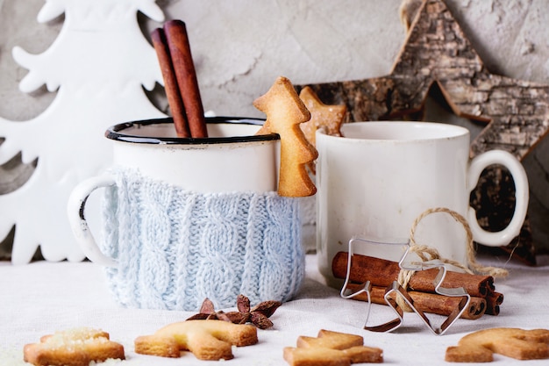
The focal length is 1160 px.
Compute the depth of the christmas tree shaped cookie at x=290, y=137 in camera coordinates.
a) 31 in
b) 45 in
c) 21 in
c) 21 in
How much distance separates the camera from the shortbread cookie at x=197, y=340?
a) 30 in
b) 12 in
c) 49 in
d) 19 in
d) 19 in
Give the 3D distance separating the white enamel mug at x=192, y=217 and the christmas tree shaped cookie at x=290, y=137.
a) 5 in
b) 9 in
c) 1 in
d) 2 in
d) 2 in
